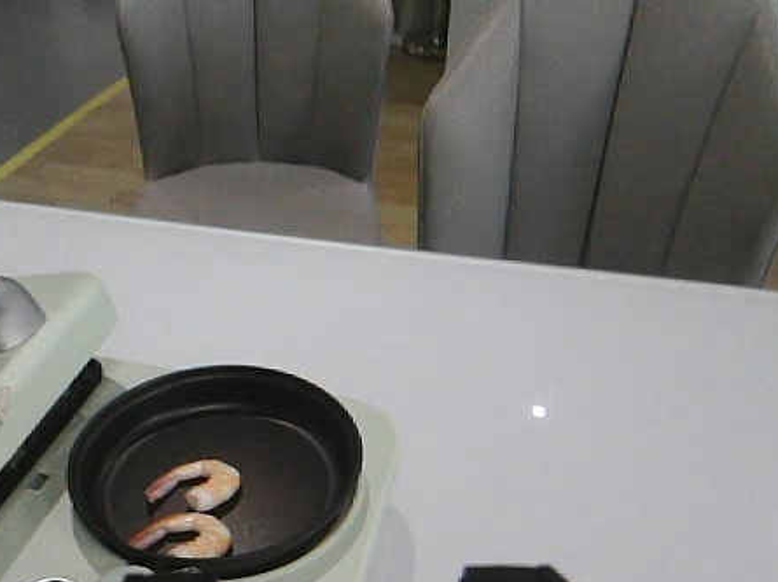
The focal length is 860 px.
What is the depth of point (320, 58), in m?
1.595
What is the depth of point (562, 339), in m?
0.714
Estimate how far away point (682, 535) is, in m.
0.543
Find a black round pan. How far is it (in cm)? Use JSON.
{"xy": [261, 420], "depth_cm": 54.2}
